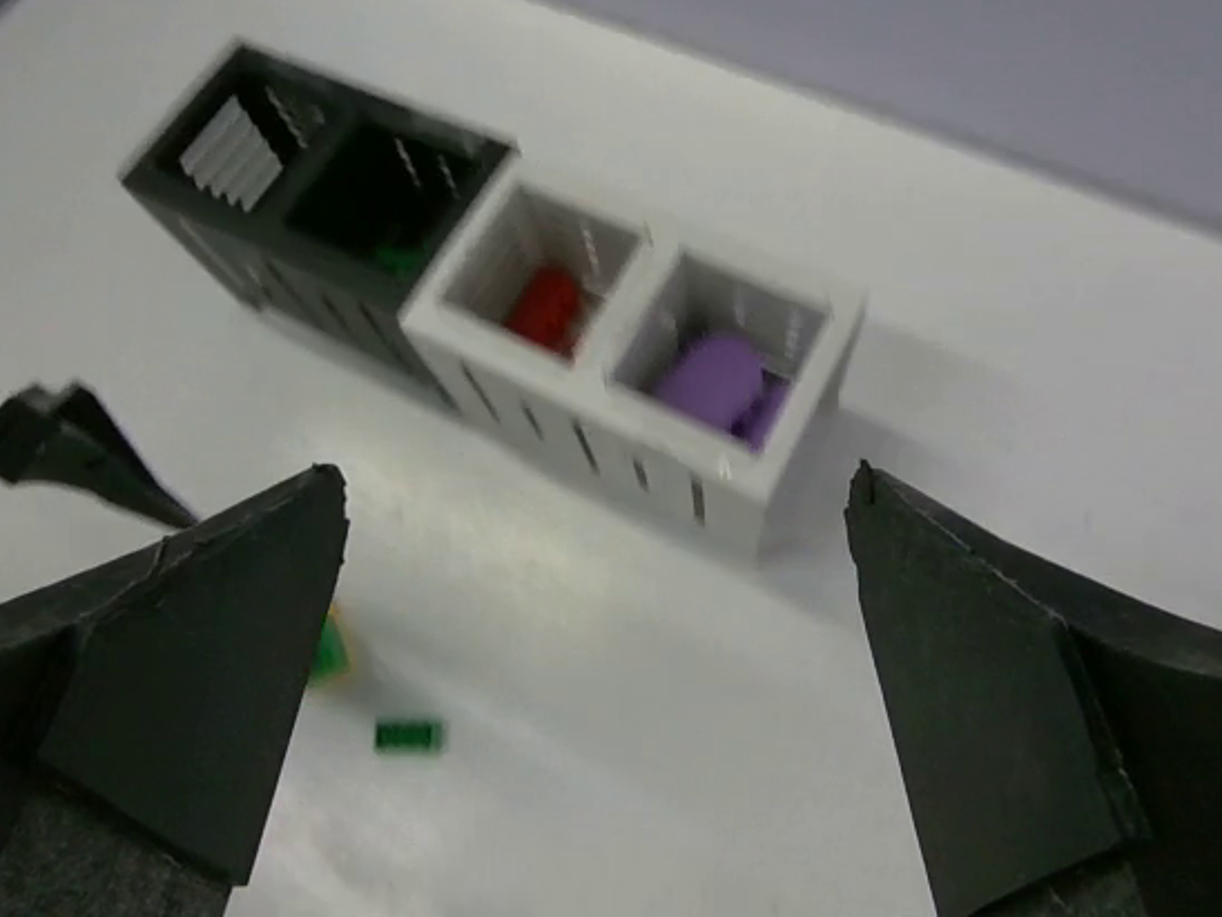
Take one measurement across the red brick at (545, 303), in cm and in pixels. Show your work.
Actual span ~ 3.7 cm
Endpoints: (522, 291), (577, 321)
Apparent span = sqrt((577 - 522)**2 + (321 - 291)**2) = 63 px
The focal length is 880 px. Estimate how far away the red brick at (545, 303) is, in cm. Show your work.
Distance = focal length * actual span / apparent span = 880 * 3.7 / 63 = 51.7 cm
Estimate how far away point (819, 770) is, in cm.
43.0
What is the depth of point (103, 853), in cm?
8.2
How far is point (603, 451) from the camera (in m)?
0.42
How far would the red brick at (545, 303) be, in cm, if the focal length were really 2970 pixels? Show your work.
Distance = focal length * actual span / apparent span = 2970 * 3.7 / 63 = 174.4 cm
